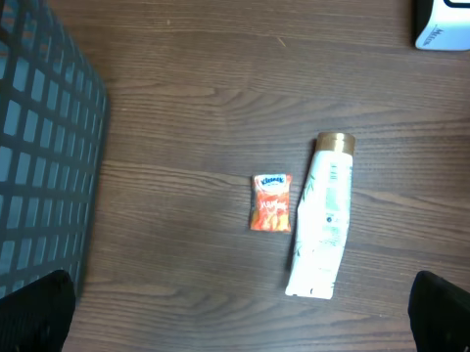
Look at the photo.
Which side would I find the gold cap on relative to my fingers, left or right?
Right.

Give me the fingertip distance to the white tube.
Roughly 32.3cm.

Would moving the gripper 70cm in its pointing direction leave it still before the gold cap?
no

